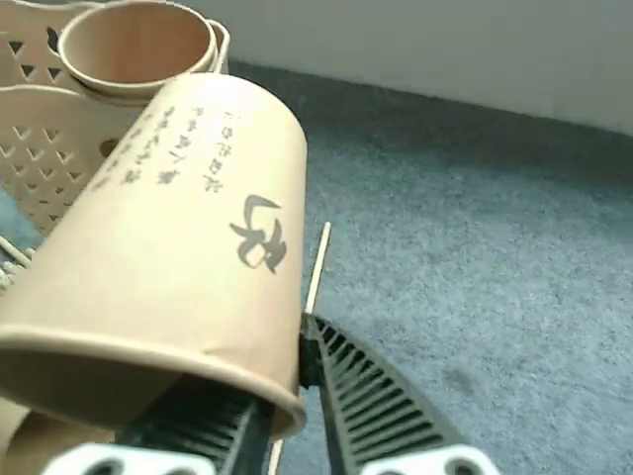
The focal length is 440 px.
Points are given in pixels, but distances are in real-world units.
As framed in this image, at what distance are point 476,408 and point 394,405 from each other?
0.809 feet

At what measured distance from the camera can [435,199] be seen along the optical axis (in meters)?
0.41

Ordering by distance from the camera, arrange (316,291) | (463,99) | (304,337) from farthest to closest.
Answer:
(463,99) > (316,291) > (304,337)

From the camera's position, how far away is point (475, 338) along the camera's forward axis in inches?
13.14

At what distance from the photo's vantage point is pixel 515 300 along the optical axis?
35.7cm

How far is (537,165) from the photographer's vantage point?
0.45 meters

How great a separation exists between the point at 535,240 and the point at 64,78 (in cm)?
38.4

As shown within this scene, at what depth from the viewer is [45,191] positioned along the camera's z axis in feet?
0.90

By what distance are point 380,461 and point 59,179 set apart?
0.26 metres

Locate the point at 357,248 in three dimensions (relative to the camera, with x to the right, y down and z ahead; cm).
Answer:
(2.4, 0.9, 37.1)

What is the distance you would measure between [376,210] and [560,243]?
0.17 m

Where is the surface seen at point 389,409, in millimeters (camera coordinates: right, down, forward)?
(12, 33, 87)

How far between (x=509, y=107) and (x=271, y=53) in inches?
10.74

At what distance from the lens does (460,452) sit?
7.6cm

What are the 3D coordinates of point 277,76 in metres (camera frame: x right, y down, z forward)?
(-0.057, -0.179, 0.494)

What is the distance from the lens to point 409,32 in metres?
0.45

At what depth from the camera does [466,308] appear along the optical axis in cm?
34.8

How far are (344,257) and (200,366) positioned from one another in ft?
0.94

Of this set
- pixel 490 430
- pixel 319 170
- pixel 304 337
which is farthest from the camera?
pixel 319 170

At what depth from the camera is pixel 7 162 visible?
255mm

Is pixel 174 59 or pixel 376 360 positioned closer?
pixel 376 360

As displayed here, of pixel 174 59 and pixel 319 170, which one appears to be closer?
pixel 174 59

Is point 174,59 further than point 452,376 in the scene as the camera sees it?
No
